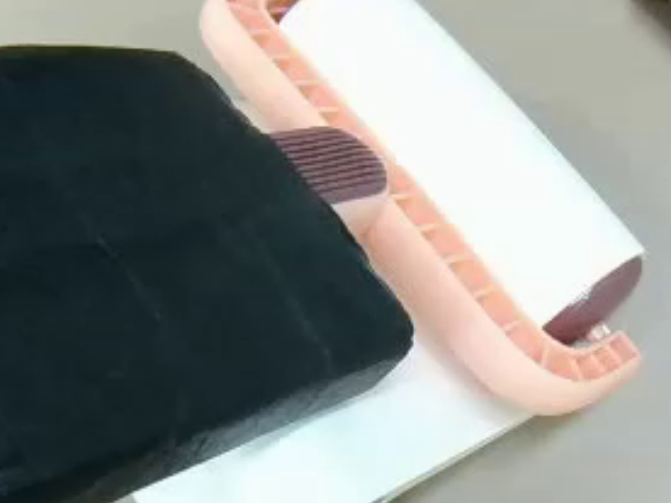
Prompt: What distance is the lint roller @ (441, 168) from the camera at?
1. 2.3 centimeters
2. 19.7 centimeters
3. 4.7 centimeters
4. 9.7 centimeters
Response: 2. 19.7 centimeters

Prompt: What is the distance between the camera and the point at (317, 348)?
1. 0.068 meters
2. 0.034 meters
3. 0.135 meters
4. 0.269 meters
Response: 3. 0.135 meters

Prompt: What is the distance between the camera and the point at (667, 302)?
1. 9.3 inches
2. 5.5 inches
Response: 1. 9.3 inches

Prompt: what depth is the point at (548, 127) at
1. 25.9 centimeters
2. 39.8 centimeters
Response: 1. 25.9 centimeters

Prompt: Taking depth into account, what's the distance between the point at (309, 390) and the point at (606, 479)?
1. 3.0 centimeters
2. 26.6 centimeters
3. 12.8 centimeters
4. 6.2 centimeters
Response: 3. 12.8 centimeters

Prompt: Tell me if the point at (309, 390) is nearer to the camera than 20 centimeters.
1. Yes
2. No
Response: 1. Yes

